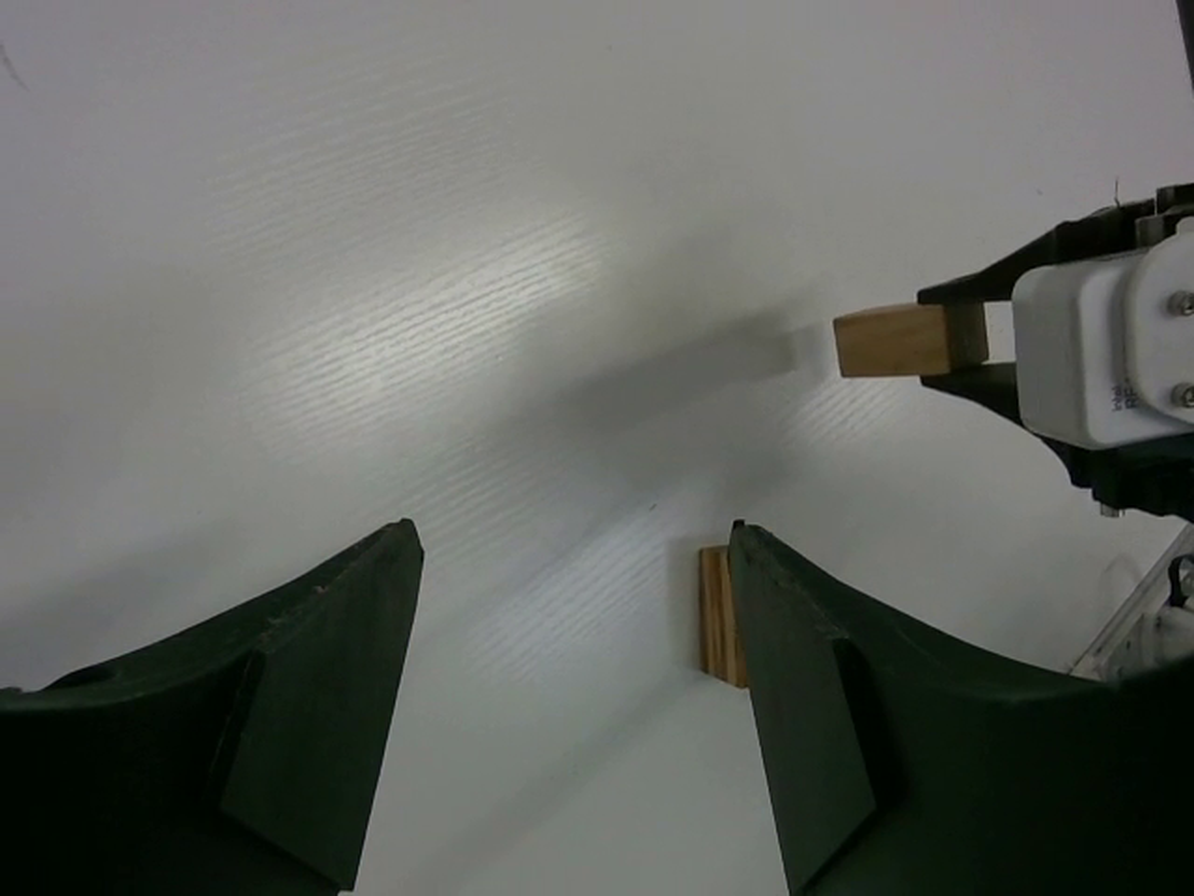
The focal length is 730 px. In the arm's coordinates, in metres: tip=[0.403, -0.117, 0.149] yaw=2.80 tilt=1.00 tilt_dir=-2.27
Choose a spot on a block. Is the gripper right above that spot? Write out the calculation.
Block: pixel (898, 340)
Going straight down, the gripper lands at: (403, 512)
Offset right in the image ≈ 0.203 m
Offset up in the image ≈ 0.071 m
Image right, in the arm's axes = (cos(yaw), sin(yaw)) = (cos(2.80), sin(2.80)) = (-0.942, 0.335)
Image up, in the arm's axes = (-sin(yaw), cos(yaw)) = (-0.335, -0.942)
Move = offset right × image right + offset up × image up = 0.203 × (-0.942, 0.335) + 0.071 × (-0.335, -0.942) = (-0.215, 0.001) m
New position = tip + move = (0.403, -0.117) + (-0.215, 0.001) = (0.188, -0.116) m
Length of the move = √((-0.215)² + 0.001²) = 0.215 m
Lined up (within 0.02 m)? 0.215 ≥ 0.02, so no
